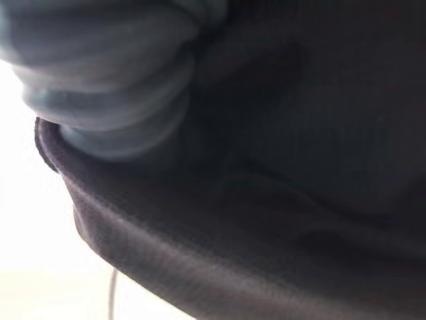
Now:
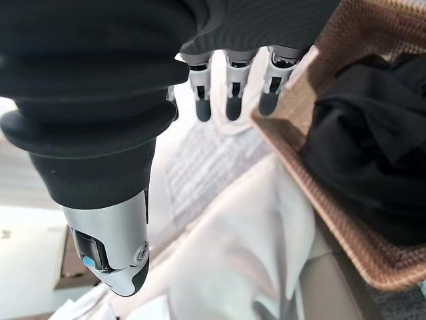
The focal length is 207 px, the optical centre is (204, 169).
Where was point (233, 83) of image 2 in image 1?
moved
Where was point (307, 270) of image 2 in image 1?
out of view
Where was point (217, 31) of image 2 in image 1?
moved
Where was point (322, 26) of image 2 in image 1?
moved
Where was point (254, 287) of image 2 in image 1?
out of view
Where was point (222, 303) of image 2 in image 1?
out of view
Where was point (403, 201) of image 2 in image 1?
out of view
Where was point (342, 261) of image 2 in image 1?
out of view
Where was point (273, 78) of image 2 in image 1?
moved
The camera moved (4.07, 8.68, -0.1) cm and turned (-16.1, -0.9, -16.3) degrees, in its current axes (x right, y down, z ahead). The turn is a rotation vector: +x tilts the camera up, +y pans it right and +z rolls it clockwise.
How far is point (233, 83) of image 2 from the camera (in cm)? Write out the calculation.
In image 1: it moved, so can't triangulate
Estimated depth ≈ 14.6 cm
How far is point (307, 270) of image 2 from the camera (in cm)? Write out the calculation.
In image 1: out of view, so can't triangulate
Estimated depth ≈ 32.0 cm
